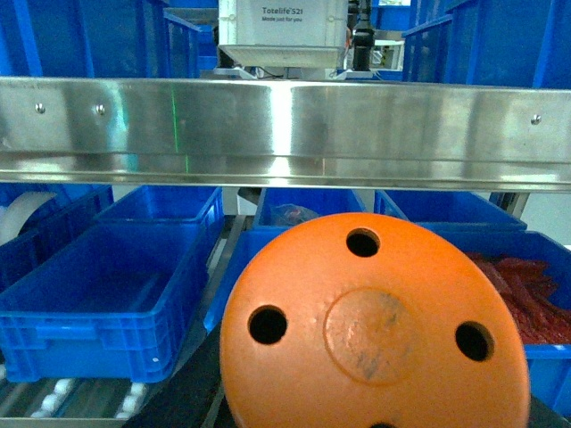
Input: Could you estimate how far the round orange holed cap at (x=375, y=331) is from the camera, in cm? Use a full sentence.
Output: The distance between the lens and the round orange holed cap at (x=375, y=331) is 7.4cm.
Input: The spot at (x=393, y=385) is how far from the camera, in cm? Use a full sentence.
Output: The spot at (x=393, y=385) appears at a camera distance of 7.0cm.
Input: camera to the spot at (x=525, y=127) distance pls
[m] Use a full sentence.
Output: The camera sees the spot at (x=525, y=127) at a depth of 0.339m.
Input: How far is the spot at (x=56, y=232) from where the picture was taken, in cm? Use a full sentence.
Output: In camera coordinates, the spot at (x=56, y=232) has a depth of 107.4cm.
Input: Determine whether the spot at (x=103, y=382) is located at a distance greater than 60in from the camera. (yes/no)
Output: no
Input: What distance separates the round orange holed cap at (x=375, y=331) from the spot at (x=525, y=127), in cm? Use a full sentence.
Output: The 3D distance between the round orange holed cap at (x=375, y=331) and the spot at (x=525, y=127) comes to 35.4cm.
